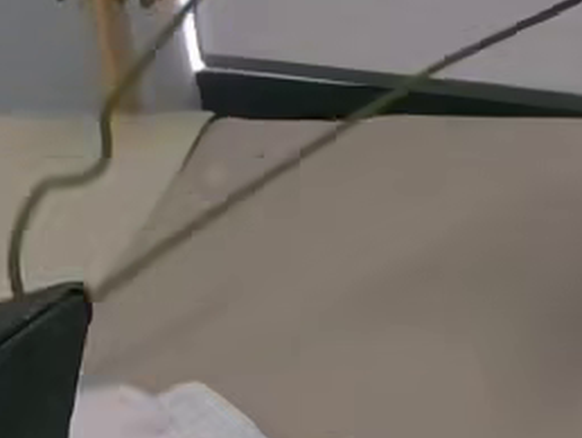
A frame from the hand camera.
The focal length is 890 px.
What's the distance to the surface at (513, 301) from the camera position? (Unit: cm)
49.5 centimeters
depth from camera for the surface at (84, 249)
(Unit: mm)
595 millimeters
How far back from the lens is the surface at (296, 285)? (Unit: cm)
53.1 centimeters
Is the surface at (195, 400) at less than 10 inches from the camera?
No
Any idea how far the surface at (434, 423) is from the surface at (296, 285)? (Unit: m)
0.146 meters
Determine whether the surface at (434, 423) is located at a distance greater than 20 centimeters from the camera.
Yes
